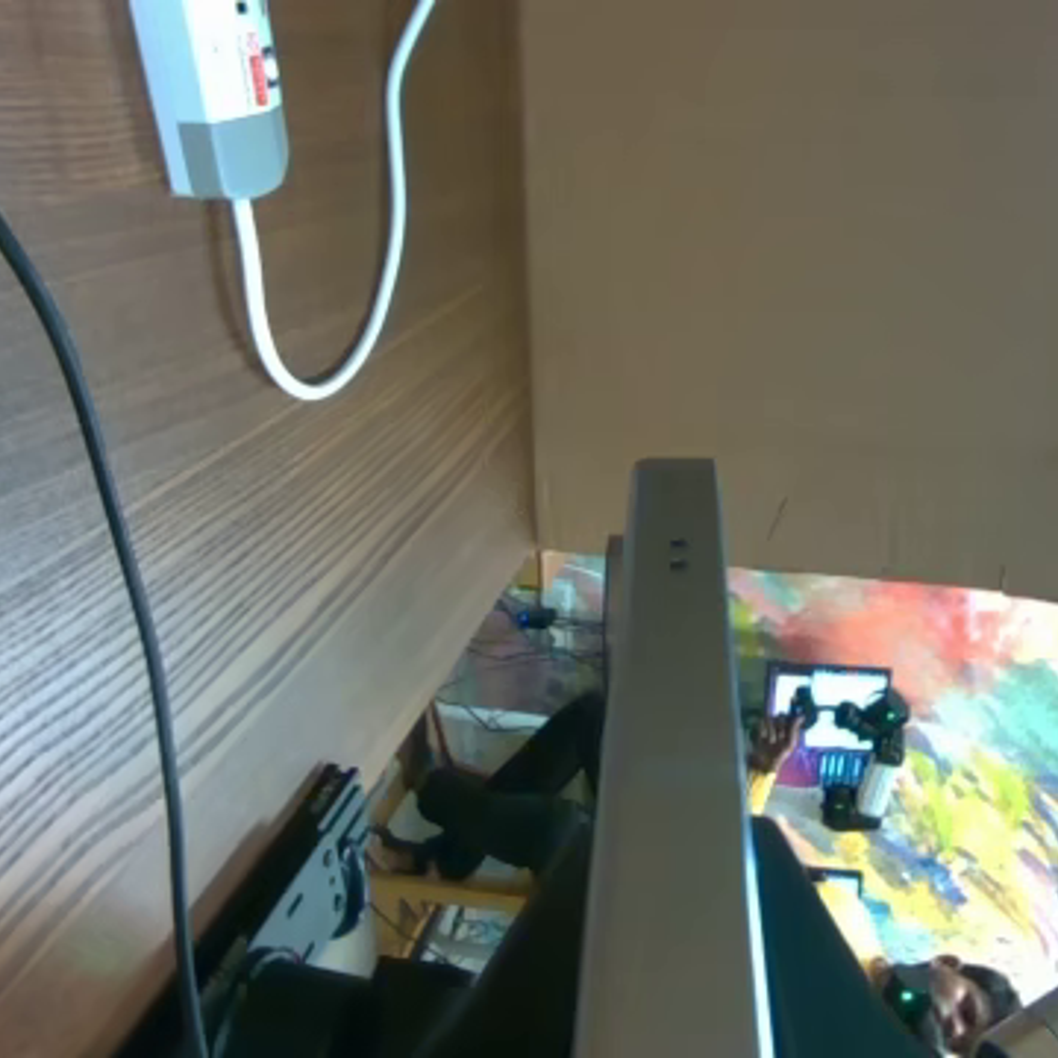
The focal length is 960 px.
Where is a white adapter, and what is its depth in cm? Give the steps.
Pixel: (210, 57)
Opposite edges: (154, 106), (278, 85)
Size in pixels = sqrt((278 - 154)^2 + (106 - 85)^2) = 126 px
Real size ≈ 5.0 cm
Depth = focal length * real size / size in pixels = 960 * 5.0 / 126 = 38.1 cm
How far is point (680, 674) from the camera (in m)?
0.095
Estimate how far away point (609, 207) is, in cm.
77.1
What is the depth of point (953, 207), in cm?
71.7
